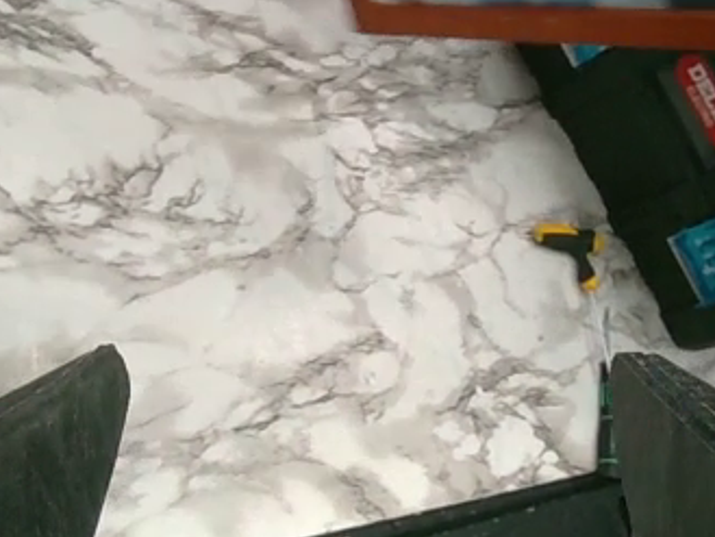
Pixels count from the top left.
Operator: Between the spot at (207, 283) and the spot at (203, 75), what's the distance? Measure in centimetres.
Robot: Roughly 13.7 centimetres.
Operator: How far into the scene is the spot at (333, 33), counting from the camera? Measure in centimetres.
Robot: The camera is 61.8 centimetres from the spot at (333, 33).
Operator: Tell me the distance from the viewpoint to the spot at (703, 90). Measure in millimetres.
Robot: I'd estimate 629 millimetres.
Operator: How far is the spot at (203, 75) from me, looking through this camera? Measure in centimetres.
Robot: Approximately 54.3 centimetres.
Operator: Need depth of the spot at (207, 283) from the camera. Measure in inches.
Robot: That's 19.8 inches.
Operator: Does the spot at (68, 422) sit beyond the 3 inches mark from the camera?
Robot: yes
